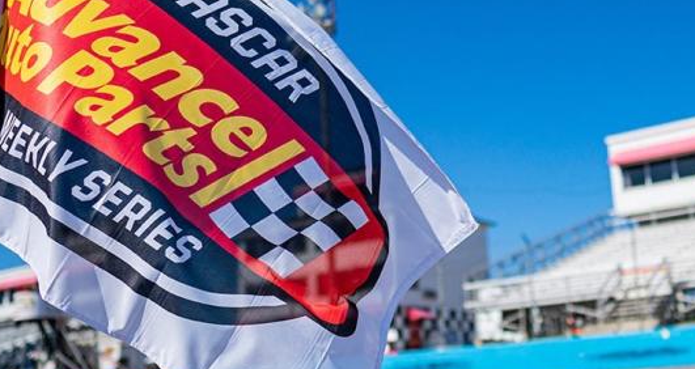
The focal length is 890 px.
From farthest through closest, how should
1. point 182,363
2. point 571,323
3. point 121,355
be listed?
point 121,355
point 571,323
point 182,363

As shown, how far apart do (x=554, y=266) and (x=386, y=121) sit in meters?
24.8

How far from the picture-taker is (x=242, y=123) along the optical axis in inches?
100

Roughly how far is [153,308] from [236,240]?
27 cm

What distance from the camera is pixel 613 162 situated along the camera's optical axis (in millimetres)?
29796

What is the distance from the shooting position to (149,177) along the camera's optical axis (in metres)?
2.48

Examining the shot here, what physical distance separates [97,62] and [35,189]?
1.28ft

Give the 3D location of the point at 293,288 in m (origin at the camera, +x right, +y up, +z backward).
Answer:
(-0.14, -0.28, -2.44)

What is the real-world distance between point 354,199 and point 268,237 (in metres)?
0.26

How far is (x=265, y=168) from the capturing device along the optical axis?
2.53 metres

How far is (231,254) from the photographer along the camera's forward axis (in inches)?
96.4

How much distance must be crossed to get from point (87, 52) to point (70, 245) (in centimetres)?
55

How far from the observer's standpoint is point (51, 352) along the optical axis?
27.4 metres

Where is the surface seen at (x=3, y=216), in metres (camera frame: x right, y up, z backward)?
(-0.95, -0.09, -2.55)

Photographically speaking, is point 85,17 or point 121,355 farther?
point 121,355

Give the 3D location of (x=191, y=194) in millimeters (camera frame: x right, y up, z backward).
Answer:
(-424, -25, -2476)

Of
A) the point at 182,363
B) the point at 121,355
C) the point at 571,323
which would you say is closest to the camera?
the point at 182,363

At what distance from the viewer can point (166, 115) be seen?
2.53m

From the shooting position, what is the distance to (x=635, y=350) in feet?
49.9

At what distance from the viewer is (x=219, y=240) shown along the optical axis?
2.46 m

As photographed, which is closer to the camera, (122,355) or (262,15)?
(262,15)

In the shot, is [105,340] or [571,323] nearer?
[571,323]

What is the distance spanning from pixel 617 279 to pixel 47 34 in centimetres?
2153
